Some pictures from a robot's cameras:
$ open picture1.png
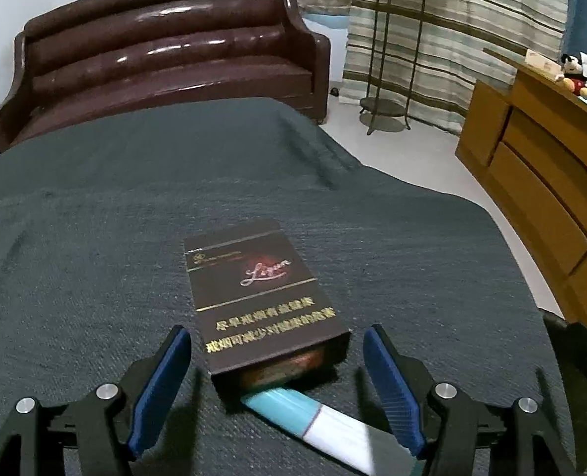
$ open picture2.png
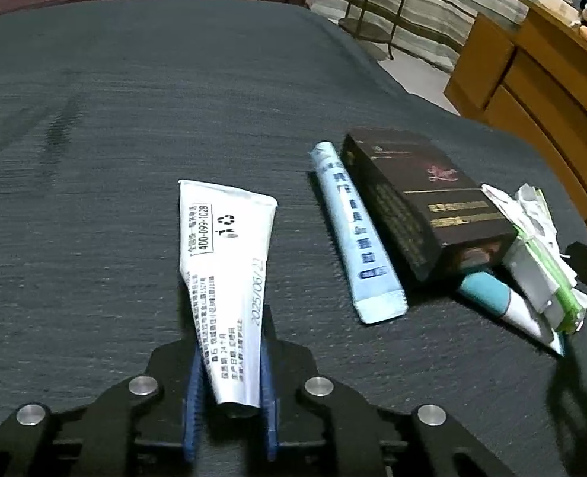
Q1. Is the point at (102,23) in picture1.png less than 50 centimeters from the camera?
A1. no

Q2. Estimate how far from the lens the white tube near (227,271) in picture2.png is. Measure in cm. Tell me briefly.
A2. Looks like 10.7 centimeters.

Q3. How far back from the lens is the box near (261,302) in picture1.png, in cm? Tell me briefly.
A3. Close to 12.2 centimeters.

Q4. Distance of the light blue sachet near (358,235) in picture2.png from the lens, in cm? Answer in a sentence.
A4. It's 16.0 centimeters away.

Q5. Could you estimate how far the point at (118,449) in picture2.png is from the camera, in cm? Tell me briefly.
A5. 5.3 centimeters from the camera.

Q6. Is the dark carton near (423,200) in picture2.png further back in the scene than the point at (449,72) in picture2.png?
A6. no

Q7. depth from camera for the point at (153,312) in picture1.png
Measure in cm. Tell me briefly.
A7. Estimated at 14.8 centimeters.

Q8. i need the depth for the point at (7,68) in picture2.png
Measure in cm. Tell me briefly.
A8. Estimated at 21.6 centimeters.

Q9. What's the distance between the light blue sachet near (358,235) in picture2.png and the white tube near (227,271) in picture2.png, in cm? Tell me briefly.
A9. Close to 7.2 centimeters.

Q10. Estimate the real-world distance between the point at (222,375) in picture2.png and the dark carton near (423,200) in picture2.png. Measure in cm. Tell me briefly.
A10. roughly 11.1 centimeters

